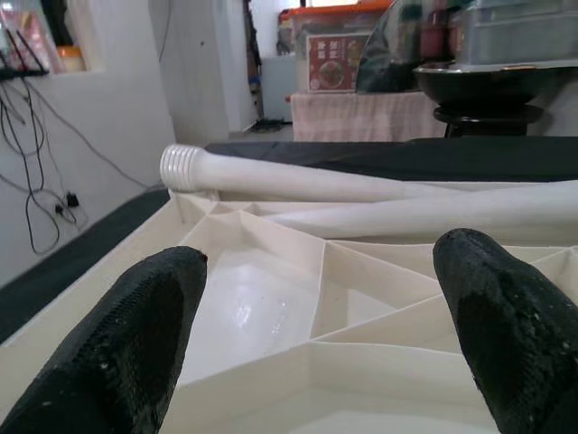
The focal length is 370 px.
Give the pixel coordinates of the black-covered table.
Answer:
(434, 156)

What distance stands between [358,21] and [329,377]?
1135 mm

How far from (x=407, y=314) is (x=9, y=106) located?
151.8 centimetres

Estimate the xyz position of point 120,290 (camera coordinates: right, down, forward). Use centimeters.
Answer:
(-3.4, 1.5, 7.1)

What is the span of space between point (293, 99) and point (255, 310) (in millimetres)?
1078

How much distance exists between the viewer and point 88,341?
2.38 inches

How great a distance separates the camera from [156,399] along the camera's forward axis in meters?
0.072

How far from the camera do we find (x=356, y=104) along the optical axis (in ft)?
3.769

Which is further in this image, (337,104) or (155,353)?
(337,104)

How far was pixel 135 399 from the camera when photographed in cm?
6.5

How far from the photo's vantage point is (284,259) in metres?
0.255

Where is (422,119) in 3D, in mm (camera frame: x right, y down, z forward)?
(385, -291, 1106)

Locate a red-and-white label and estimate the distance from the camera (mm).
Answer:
(330, 74), 1158 mm

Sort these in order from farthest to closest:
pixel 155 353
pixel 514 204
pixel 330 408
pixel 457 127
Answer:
pixel 457 127, pixel 514 204, pixel 330 408, pixel 155 353

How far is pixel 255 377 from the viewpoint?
150mm

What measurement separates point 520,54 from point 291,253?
0.800 metres

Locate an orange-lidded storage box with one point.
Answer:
[330, 44]

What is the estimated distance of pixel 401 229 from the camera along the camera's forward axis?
0.777 feet

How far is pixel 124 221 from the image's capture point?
356 millimetres

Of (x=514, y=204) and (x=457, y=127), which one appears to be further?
(x=457, y=127)
